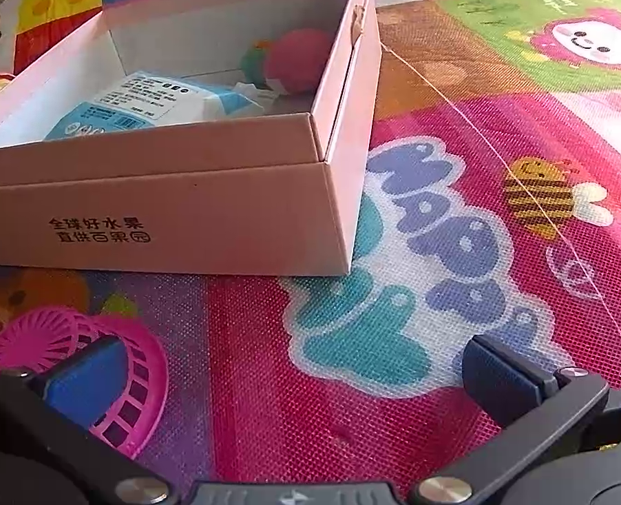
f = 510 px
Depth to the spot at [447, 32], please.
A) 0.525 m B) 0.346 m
B
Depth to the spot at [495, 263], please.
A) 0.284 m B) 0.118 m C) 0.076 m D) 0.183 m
D
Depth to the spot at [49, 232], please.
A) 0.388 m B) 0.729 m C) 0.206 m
C
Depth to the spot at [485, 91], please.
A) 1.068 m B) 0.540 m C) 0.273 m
C
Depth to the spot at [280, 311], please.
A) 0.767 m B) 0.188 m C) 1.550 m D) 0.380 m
B
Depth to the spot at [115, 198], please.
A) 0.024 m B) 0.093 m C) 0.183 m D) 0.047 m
C
